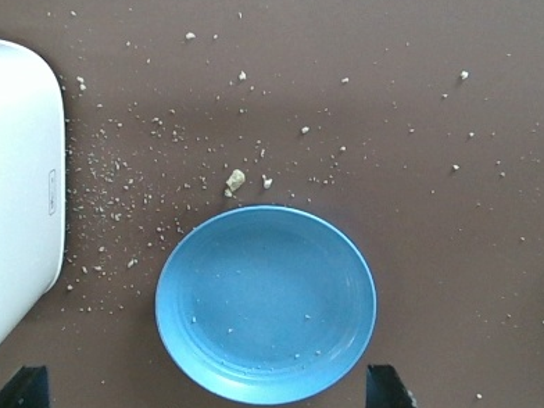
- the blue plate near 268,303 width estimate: 197 mm.
